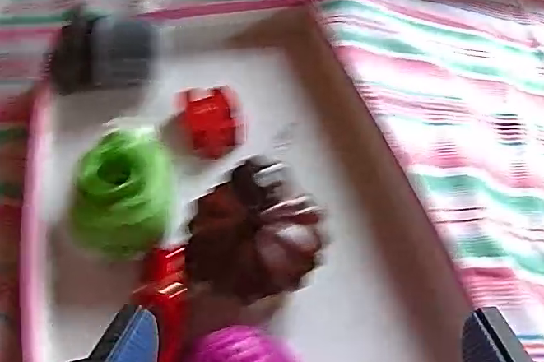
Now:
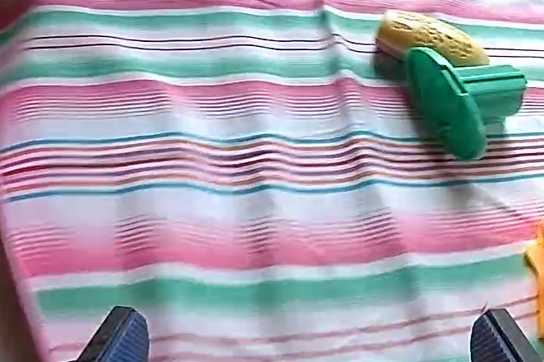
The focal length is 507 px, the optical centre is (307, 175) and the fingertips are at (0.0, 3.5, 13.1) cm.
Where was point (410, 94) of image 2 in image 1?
out of view
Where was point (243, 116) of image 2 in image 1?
[499, 101]
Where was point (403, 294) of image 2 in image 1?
out of view
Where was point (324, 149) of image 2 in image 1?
out of view
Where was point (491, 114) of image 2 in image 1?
out of view
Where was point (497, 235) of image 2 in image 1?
out of view
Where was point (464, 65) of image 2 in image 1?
out of view
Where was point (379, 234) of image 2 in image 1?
out of view
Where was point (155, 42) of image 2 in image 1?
[434, 42]
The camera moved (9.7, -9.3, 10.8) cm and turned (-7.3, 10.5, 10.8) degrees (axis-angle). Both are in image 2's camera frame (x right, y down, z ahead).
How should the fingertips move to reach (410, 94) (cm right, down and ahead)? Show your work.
Match in image 1: out of view, so can't triangulate
Depth by eye ≈ 29.9 cm
Right of the camera ≈ 6.2 cm
Down from the camera ≈ -4.9 cm
From the fingertips = (right, down, depth) − fingertips = (6.2, -4.9, 29.9) − (0.0, 3.5, 13.1) = (6.2, -8.4, 16.8) cm
Between the fingers? no
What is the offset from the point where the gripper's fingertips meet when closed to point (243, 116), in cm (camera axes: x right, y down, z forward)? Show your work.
Match in image 1: (499, 101)
Lens distortion: too large to triangulate
Depth by eye ≈ 26.4 cm
Right of the camera = (x − centre x) × depth / focal length = (243 − 307) × 26.4 / 507 = -3.3 cm
Down from the camera = (y − centre y) × depth / focal length = (116 − 175) × 26.4 / 507 = -3.1 cm
From the fingertips = (right, down, depth) − fingertips = (-3.3, -3.1, 26.4) − (0.0, 3.5, 13.1) = (-3.3, -6.6, 13.3) cm
Between the fingers? no
